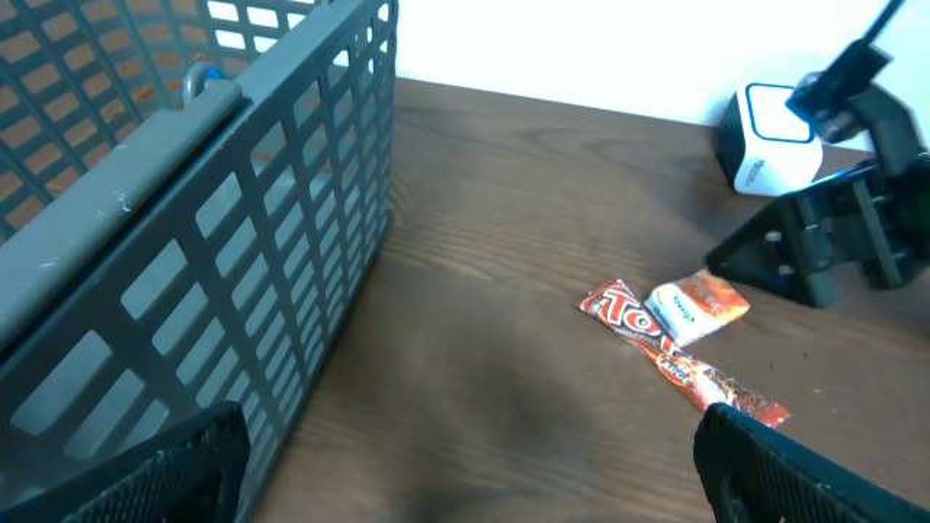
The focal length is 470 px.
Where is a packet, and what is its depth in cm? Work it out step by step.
Pixel: (699, 308)
Edges: (682, 279), (712, 332)
Apparent span = √((712 − 682)² + (332 − 279)²) = 61 px
Physical span ≈ 5.1 cm
Distance = focal length × physical span ÷ apparent span = 470 × 5.1 ÷ 61 = 39.3 cm
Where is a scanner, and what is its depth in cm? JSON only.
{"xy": [769, 124], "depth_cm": 52.8}
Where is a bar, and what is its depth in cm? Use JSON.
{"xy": [683, 361], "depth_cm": 38.5}
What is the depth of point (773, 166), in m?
0.522
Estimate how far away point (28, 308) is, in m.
0.092
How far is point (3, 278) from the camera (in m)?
0.093
